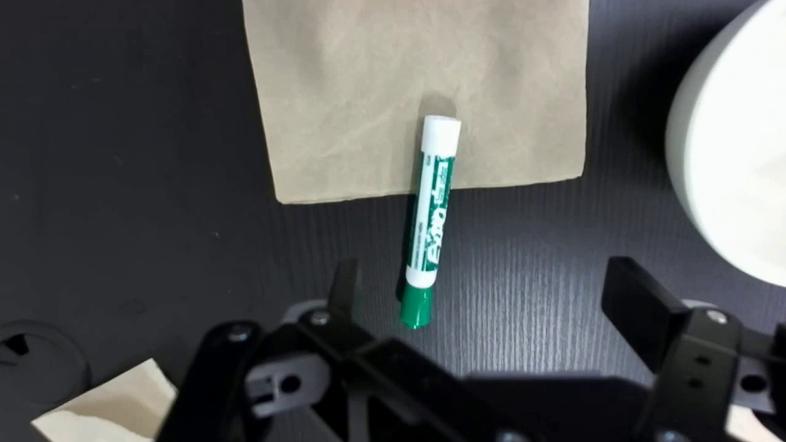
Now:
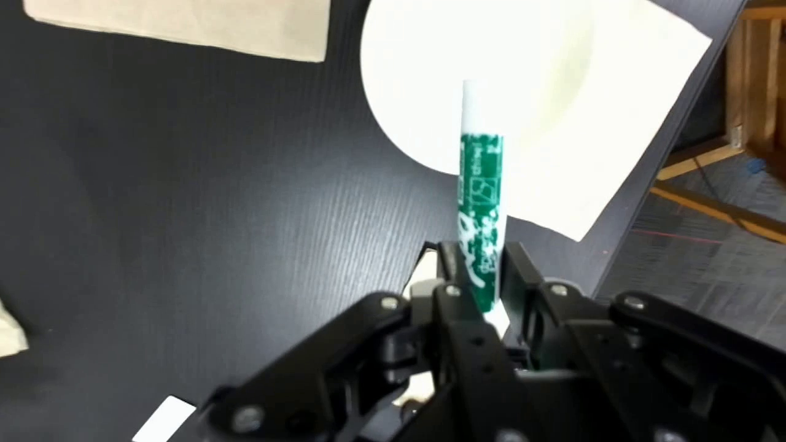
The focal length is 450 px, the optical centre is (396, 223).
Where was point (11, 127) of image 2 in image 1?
[262, 312]
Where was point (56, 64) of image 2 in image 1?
[303, 242]
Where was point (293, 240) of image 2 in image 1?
hidden
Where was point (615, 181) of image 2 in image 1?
out of view
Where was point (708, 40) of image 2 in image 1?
out of view
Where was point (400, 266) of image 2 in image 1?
hidden
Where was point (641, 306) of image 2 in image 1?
on the gripper
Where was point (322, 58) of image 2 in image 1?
[579, 173]
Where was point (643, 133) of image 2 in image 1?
out of view
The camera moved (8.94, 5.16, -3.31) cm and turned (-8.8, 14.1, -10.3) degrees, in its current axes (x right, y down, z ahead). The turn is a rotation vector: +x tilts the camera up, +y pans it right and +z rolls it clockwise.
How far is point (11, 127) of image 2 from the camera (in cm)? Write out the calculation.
Match in image 1: (262, 312)
Lens distortion: small
Without the rotation = (262, 312) rotated by (8.8, -14.1, 10.3) degrees = (123, 210)
Shift in x = 123 - 11 = 112 px
Pixels from centre = 123 - 396 = -273 px
Depth = (focal length · move right - pixels from centre · move ahead) / shift = (450 · 8.94 - (-273) · (-3.31)) / 112 = (4023 - 903.63) / 112 = 3119.37 / 112 = 27.9 cm
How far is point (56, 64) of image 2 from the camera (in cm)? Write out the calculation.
Match in image 1: (303, 242)
Lens distortion: small
Without the rotation = (303, 242) rotated by (8.8, -14.1, 10.3) degrees = (182, 142)
Shift in x = 182 - 56 = 126 px
Pixels from centre = 182 - 396 = -214 px
Depth = (focal length · move right - pixels from centre · move ahead) / shift = (450 · 8.94 - (-214) · (-3.31)) / 126 = (4023 - 708.34) / 126 = 3314.66 / 126 = 26.3 cm
